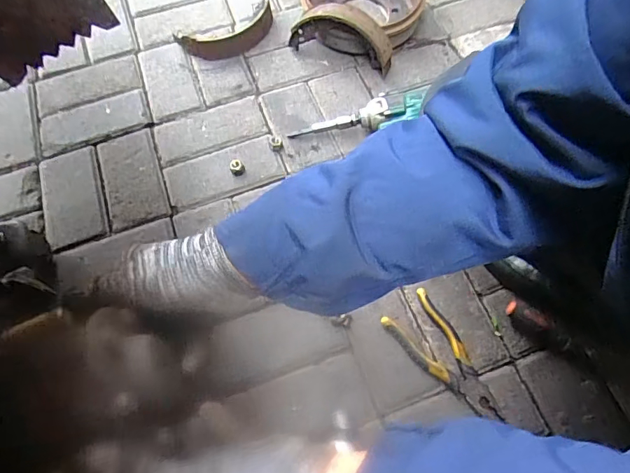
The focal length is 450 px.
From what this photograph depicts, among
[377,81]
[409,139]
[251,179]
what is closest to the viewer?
[409,139]

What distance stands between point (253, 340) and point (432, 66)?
626 mm

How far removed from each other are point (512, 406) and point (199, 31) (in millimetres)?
921

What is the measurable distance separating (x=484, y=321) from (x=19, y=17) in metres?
0.704

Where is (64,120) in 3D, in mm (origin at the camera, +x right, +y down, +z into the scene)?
(-471, -218, 865)

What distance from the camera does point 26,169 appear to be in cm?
82.6

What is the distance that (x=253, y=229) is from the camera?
0.325 meters

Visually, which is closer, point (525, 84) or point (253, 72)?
point (525, 84)

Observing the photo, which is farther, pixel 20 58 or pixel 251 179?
pixel 251 179

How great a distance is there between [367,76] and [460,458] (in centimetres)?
76.0

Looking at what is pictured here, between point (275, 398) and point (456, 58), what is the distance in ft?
2.425

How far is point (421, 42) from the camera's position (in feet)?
2.983

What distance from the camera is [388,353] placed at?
62.4 centimetres

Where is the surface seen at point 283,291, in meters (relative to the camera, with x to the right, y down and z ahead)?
(-0.023, 0.041, 0.334)

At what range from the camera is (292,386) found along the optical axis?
0.614 m

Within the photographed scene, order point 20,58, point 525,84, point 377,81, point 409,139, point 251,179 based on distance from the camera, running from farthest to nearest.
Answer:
point 377,81, point 251,179, point 20,58, point 409,139, point 525,84

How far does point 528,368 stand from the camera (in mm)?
610

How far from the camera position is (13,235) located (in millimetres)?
658

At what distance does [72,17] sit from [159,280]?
1.429 feet

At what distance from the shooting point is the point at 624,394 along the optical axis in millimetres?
571

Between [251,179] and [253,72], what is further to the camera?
[253,72]

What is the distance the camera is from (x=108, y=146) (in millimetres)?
831

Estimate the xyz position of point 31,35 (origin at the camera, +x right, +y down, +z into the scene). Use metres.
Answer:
(-0.340, -0.242, 0.555)
